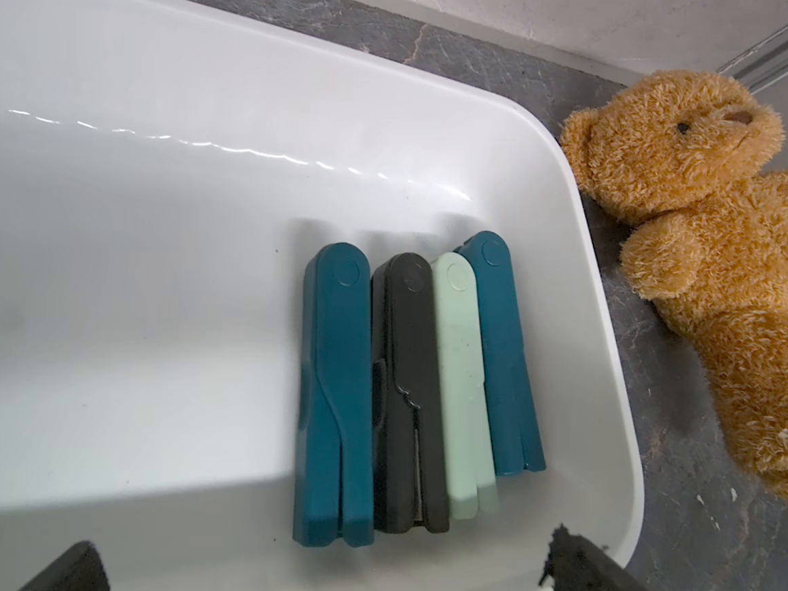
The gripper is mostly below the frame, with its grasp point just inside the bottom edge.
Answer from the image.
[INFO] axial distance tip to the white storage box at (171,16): 16 cm
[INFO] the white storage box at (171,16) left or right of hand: Left
